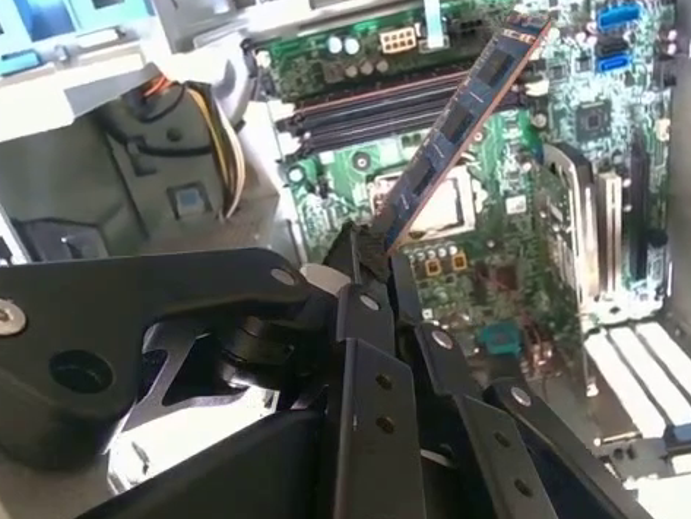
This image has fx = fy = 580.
Q: distance between the spot at [588, 205] and the spot at [395, 446]? (Unit: m) Answer in JSON.
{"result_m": 0.273}
Q: distance between the spot at [669, 65] and the spot at [354, 296]? (Unit: m) Answer in JSON.
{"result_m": 0.312}
Q: distance between the spot at [173, 500] and the spot at [506, 319]? (Unit: m) Answer in JSON.
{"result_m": 0.389}
